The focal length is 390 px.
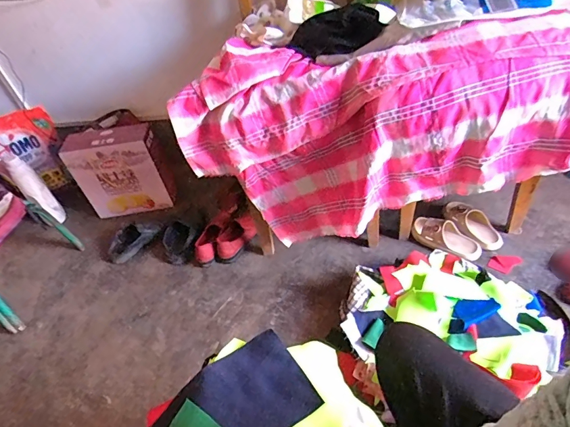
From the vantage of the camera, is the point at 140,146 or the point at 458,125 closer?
the point at 458,125

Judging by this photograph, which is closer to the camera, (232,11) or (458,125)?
(458,125)

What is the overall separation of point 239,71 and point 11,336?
1.02 meters

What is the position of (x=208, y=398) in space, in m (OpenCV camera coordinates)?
(-0.103, 0.253, 0.546)

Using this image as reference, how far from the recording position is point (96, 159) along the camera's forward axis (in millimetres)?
1375

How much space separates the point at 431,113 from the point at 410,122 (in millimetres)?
47

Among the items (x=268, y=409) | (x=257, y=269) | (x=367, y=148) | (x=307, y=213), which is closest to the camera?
(x=268, y=409)

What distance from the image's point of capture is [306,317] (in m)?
1.13

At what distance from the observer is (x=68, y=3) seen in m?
1.31

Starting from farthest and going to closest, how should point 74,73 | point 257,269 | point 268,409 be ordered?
1. point 74,73
2. point 257,269
3. point 268,409

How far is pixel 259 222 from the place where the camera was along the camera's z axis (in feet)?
4.17

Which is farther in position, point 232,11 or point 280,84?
point 232,11

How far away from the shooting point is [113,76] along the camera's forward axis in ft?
4.87

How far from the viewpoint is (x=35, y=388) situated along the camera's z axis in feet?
3.55

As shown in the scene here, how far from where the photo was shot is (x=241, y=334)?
110.4cm

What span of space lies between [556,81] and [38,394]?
4.711 feet

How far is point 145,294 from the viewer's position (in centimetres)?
125.9

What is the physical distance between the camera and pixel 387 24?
0.93 metres

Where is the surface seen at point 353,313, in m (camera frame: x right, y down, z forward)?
(0.178, 0.258, 1.008)

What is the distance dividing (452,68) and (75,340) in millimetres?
1218

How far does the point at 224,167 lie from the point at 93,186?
0.63 metres

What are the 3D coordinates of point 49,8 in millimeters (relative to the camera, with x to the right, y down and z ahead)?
(-751, -658, 1316)

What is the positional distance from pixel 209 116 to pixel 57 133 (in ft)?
2.90
